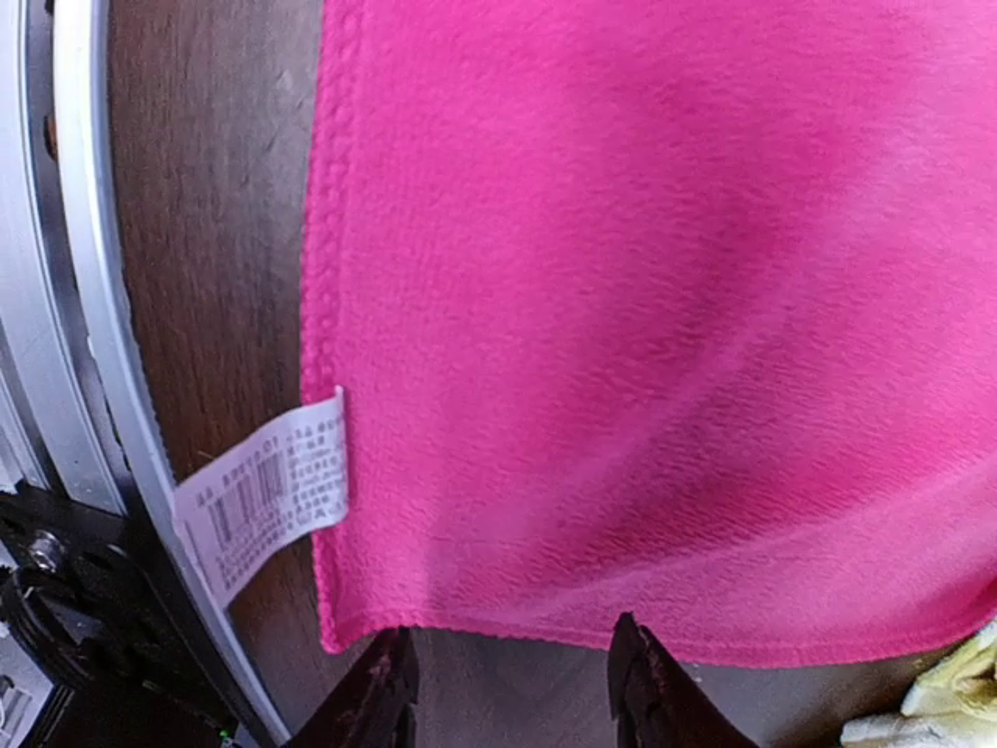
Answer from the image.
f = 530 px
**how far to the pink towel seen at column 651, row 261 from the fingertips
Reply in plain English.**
7.5 centimetres away.

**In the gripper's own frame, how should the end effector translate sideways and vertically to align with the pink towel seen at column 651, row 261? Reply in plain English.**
Move 1.9 centimetres to the right and 7.2 centimetres up.

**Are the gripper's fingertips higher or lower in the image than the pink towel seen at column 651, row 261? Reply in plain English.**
The gripper's fingertips are lower in the image.

